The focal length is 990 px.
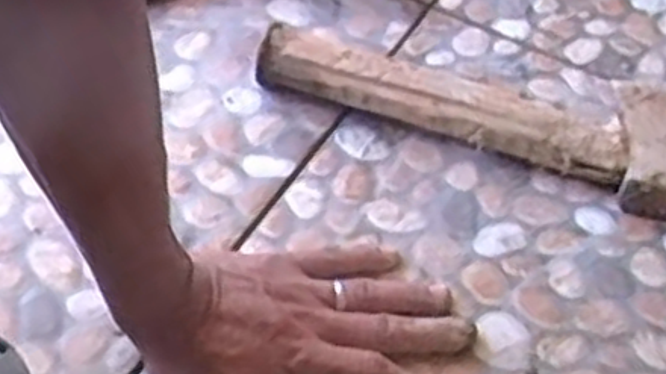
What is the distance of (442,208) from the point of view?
22.57 inches

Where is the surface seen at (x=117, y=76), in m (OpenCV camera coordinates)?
(-0.083, -0.043, 0.387)

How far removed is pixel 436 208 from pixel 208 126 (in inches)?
5.77

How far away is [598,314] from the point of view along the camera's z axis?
0.528m

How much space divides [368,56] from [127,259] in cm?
22.4

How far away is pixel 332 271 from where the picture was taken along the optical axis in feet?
1.743

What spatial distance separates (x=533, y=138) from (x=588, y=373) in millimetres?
137

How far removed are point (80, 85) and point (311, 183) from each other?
215 mm

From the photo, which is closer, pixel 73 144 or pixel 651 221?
pixel 73 144

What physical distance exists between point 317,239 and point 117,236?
142mm

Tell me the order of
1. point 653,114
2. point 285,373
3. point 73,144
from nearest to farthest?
point 73,144 < point 285,373 < point 653,114

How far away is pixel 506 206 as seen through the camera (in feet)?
1.869

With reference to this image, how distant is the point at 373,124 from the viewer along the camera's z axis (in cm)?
60.7

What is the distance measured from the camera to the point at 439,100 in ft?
1.909

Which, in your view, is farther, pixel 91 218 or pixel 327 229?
pixel 327 229

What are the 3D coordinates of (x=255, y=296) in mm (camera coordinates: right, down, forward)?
(-39, 55, 505)

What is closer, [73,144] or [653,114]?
[73,144]

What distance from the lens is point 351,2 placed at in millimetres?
669

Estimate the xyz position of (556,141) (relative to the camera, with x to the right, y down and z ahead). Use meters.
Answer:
(0.131, -0.027, 0.575)

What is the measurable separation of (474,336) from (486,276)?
0.041m

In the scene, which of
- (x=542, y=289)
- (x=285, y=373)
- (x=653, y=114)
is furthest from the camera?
(x=653, y=114)

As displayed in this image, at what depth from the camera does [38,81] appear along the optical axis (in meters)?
0.384

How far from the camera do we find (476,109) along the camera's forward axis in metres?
0.582
